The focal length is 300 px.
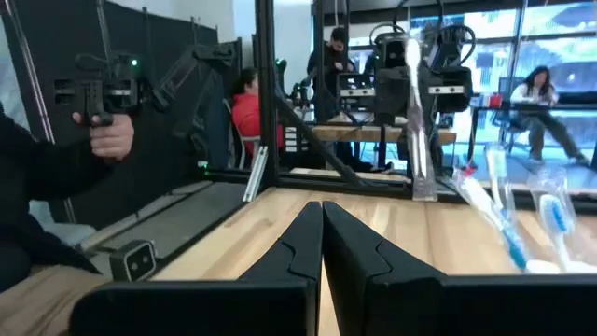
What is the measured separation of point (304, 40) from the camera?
148.43 inches

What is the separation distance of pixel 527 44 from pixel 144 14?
4.45 meters

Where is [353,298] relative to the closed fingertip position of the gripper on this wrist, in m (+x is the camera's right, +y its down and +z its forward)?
(0.003, 0.013, -0.038)

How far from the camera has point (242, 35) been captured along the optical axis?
4.01m

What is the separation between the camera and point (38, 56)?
1879 mm

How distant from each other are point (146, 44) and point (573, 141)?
4.82 metres

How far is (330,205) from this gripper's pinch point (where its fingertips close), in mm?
8

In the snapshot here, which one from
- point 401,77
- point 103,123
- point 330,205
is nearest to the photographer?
point 330,205

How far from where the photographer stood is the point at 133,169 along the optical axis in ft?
8.60

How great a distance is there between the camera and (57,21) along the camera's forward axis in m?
1.98

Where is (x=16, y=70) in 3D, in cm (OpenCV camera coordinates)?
(-166.4, -56.0, 178.8)

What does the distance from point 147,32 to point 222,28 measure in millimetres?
1197

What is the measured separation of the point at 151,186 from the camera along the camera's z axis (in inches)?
111.62

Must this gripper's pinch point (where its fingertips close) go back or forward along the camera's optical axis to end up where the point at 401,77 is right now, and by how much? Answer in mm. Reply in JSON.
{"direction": "forward", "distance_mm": 306}

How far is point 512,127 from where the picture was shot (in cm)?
377.2

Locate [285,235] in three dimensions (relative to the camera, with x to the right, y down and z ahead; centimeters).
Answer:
(-0.3, 1.8, 7.8)

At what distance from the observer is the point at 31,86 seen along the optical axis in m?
1.85

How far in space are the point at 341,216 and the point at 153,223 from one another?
2.65 meters

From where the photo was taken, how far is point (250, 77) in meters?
2.40

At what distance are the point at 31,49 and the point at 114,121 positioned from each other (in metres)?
1.99

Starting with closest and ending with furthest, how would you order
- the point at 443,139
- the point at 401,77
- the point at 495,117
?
1. the point at 401,77
2. the point at 443,139
3. the point at 495,117

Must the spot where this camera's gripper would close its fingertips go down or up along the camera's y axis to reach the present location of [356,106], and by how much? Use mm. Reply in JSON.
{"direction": "up", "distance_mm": 108}

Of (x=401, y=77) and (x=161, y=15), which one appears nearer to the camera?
(x=401, y=77)

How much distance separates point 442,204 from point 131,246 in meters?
0.59

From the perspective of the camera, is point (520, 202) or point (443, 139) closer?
point (520, 202)

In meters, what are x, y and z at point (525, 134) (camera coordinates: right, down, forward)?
(2.846, -0.375, 3.741)

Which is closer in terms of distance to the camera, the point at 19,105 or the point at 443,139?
the point at 443,139
